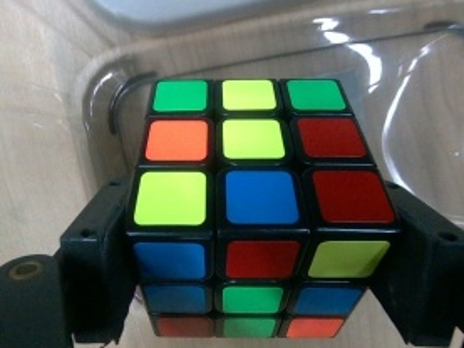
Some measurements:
The width across the scrambled puzzle cube seen at (260, 208) works out to 5.6 cm.
The scrambled puzzle cube seen at (260, 208) is at a depth of 7.7 cm.
